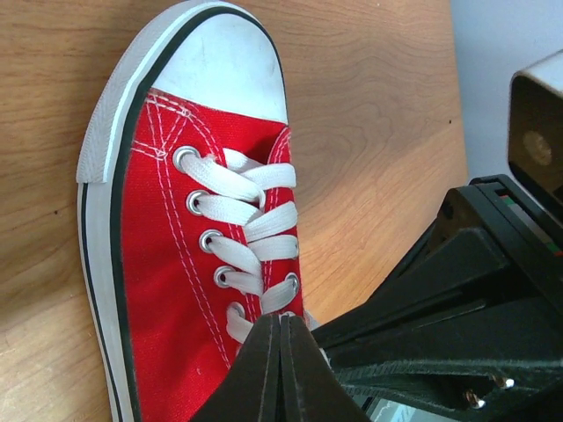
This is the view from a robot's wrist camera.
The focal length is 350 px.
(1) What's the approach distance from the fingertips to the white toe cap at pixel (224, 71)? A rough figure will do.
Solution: Still 3 in.
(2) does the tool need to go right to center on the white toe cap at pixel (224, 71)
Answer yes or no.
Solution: no
